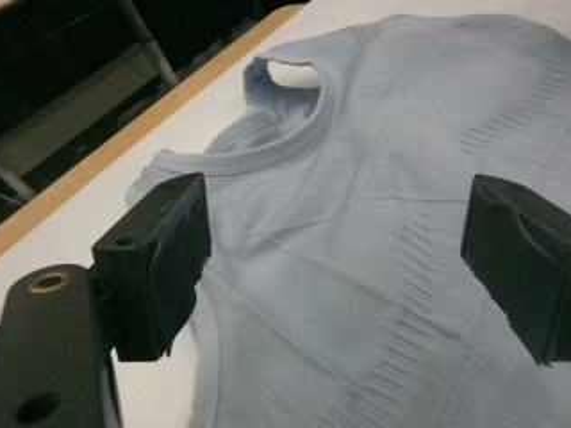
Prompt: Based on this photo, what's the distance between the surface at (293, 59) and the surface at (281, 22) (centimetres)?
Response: 31.4 centimetres

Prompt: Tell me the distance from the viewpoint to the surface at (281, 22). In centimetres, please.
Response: 56.1 centimetres

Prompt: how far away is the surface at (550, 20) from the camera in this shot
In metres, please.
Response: 0.314 metres

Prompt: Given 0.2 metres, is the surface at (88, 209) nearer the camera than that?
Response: no

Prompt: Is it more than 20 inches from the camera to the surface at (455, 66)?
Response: no

